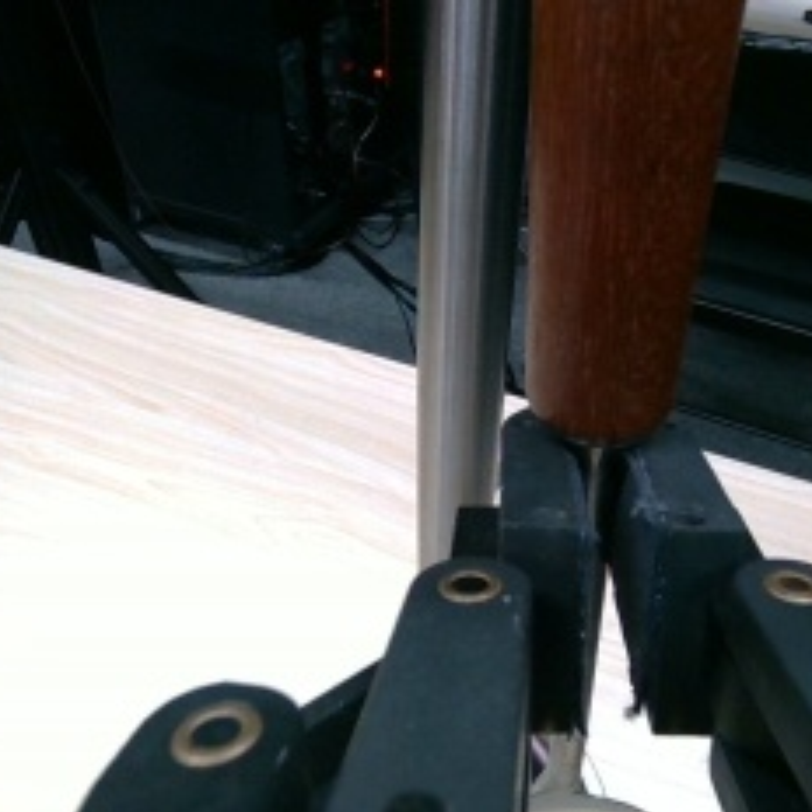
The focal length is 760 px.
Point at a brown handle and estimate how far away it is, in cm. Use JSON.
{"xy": [631, 57], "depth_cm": 6.8}
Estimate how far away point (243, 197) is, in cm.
163.8
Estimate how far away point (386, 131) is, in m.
1.944
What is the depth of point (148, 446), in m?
0.485
